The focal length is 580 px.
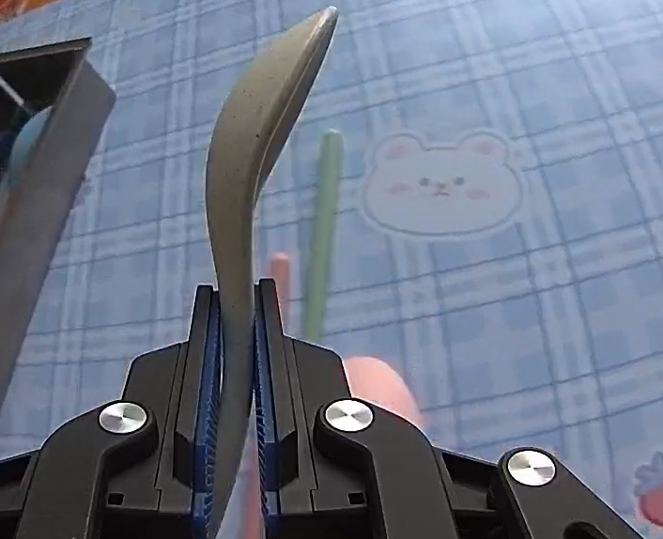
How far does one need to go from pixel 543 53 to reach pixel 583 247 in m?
0.10

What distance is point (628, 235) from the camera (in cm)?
20.1

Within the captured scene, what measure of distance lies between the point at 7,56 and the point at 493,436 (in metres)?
0.32

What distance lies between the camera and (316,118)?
0.26 metres

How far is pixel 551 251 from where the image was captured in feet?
0.68

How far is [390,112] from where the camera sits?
250 millimetres

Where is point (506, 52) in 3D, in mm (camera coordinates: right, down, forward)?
(84, -96, 247)

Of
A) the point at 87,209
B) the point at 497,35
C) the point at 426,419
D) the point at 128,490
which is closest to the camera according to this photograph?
the point at 128,490

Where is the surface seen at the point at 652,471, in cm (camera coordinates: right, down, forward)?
(11.0, 7.2, 16.8)

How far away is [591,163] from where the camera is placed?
0.709 ft

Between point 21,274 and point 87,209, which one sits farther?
point 87,209

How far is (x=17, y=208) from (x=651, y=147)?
276 mm

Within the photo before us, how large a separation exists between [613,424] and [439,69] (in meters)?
0.17

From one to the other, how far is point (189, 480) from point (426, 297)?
151 mm

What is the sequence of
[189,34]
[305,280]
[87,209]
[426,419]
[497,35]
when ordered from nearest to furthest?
[426,419]
[305,280]
[497,35]
[87,209]
[189,34]

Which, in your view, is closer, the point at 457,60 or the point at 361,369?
the point at 361,369

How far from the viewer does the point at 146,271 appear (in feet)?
0.82

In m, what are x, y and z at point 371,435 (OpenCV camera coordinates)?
(0.006, 0.024, 0.080)

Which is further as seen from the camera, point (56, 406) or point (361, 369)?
point (56, 406)

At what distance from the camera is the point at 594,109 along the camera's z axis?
0.22 meters

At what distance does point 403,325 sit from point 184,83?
0.18 meters

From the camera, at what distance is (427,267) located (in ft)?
0.72

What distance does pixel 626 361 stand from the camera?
18.5 centimetres
